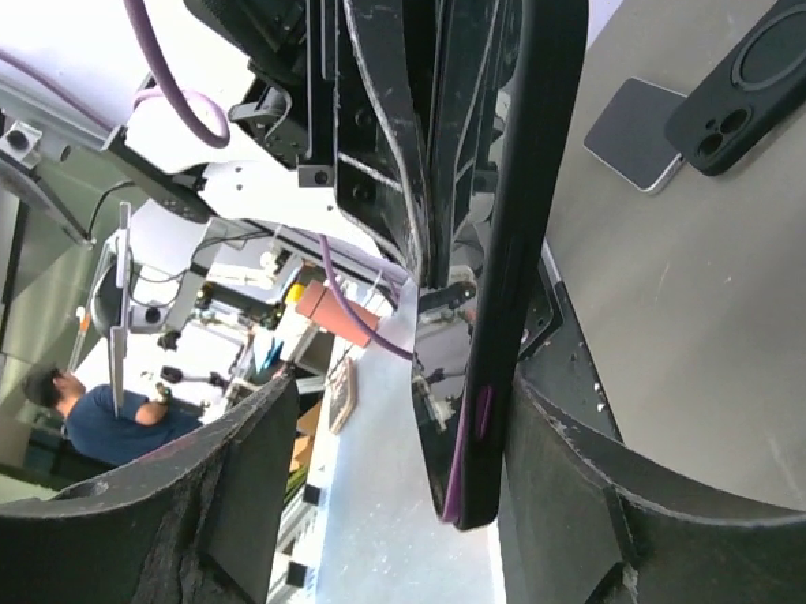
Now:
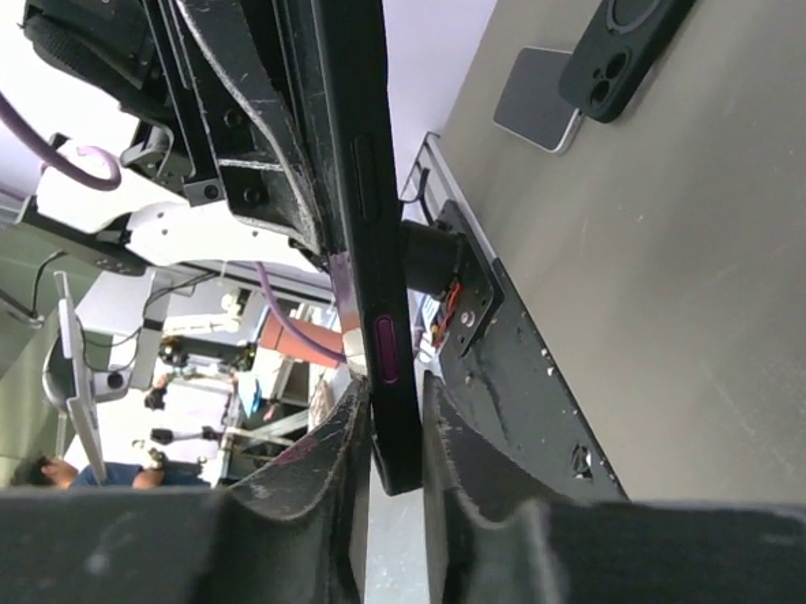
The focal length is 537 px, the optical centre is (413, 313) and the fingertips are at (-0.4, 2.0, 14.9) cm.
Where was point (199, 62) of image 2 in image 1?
[348, 61]
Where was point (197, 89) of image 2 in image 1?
[337, 84]
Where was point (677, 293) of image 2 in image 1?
[755, 364]
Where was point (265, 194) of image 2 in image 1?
[372, 195]
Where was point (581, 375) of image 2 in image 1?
[633, 418]
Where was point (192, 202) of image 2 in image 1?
[301, 181]
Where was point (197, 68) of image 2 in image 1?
[343, 65]
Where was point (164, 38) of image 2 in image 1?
[316, 21]
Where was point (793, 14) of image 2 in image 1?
out of view
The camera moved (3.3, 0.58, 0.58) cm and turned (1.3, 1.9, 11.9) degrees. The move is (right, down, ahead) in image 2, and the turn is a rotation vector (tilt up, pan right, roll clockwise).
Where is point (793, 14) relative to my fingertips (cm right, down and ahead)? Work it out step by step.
Same point in image 1: out of view, so can't triangulate
Depth ≈ 23.6 cm
Right of the camera ≈ 17.0 cm
Down from the camera ≈ -13.4 cm
From the fingertips = (right, down, depth) - fingertips = (17.0, -13.4, 23.6) - (-0.4, 2.0, 14.9) = (17.4, -15.4, 8.7) cm
Would the fingertips close on that exact spot? no
